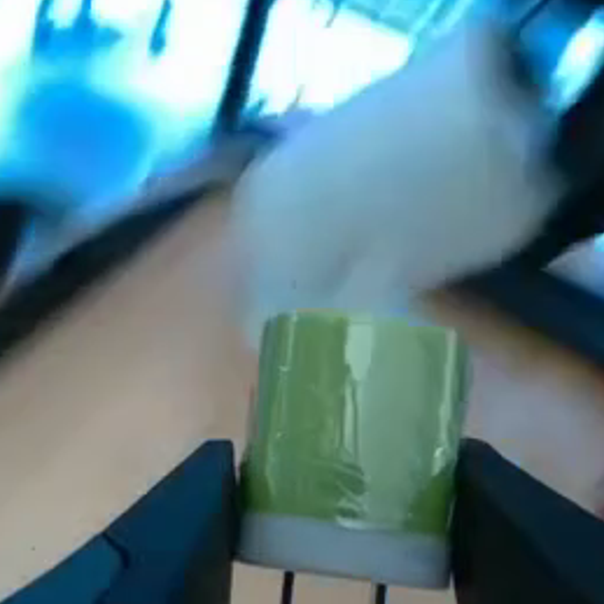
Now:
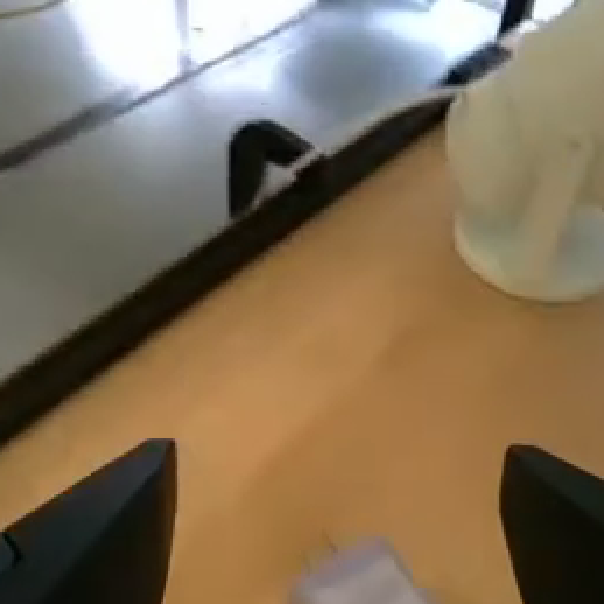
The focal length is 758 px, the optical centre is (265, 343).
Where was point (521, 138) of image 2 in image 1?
[331, 216]
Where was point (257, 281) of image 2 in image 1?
[18, 378]
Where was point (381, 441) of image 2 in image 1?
hidden
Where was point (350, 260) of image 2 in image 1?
[132, 348]
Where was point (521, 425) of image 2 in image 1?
hidden
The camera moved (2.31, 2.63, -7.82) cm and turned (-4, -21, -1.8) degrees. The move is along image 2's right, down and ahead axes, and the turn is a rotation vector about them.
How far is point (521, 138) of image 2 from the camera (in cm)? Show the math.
Match in image 1: (331, 216)
Lens distortion: small
Without the rotation = (331, 216) rotated by (4, 21, 1.8) degrees = (644, 150)
Shift in x = 644 - 521 = 123 px
Pixels from centre = 644 - 265 = 379 px
Depth = (focal length * move right - pixels from centre * move ahead) / shift = (758 * 2.31 - 379 * (-7.82)) / 123 = (1750.98 - (-2963.78)) / 123 = 4714.76 / 123 = 38.3 cm
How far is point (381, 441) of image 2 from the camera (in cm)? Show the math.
Match in image 1: hidden, so can't triangulate
Estimated depth: about 38.0 cm
